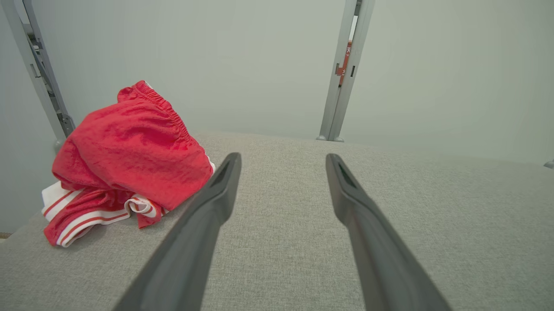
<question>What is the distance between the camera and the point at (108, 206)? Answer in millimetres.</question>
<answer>Its depth is about 246 mm.</answer>
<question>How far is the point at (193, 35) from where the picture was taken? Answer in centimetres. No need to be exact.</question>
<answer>Its depth is about 64 cm.</answer>
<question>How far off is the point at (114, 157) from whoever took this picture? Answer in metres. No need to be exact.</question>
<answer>Close to 0.22 m.</answer>
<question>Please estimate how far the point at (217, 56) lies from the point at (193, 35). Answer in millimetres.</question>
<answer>Close to 92 mm.</answer>
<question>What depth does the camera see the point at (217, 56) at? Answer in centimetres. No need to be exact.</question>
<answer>Estimated at 67 cm.</answer>
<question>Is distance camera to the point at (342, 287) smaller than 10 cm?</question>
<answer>no</answer>
